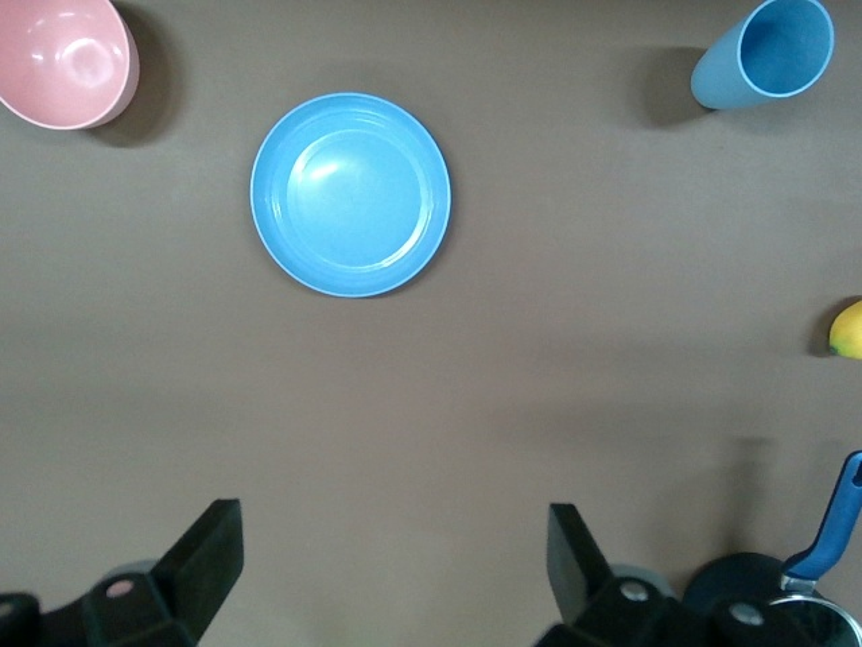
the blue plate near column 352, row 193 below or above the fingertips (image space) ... above
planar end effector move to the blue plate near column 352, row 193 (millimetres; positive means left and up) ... +70, +151
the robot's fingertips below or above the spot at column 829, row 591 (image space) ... above
